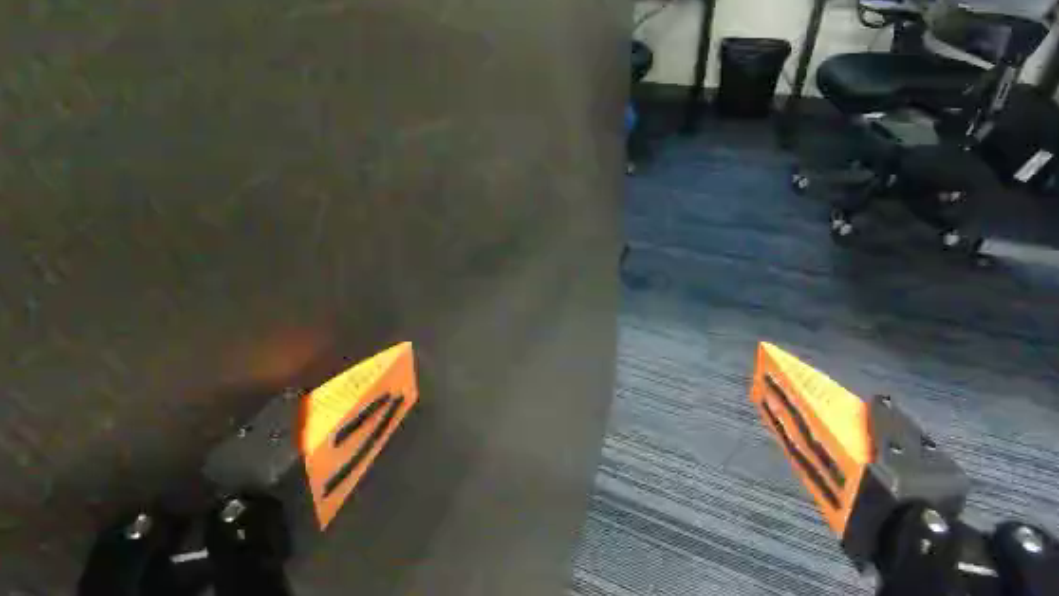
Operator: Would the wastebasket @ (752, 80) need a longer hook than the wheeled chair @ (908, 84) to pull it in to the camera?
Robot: yes
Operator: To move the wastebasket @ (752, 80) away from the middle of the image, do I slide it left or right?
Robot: right
